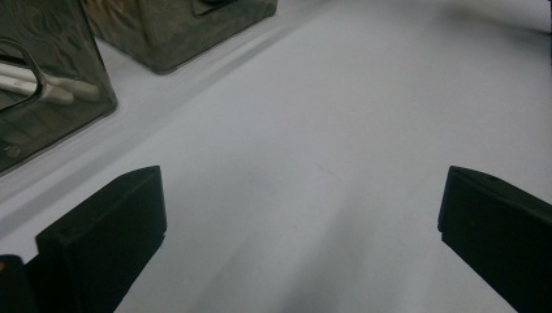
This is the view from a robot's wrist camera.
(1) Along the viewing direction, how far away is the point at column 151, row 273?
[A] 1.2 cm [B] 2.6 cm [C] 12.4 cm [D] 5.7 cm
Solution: C
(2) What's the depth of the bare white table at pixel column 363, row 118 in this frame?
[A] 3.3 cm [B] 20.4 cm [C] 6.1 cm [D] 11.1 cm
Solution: B
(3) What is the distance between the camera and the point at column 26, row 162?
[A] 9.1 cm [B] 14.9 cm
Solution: B
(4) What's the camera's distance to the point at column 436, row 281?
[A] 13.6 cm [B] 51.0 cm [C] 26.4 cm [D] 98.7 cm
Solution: A
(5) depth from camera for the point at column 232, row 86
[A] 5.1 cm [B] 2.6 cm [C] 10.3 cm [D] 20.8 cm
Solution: D
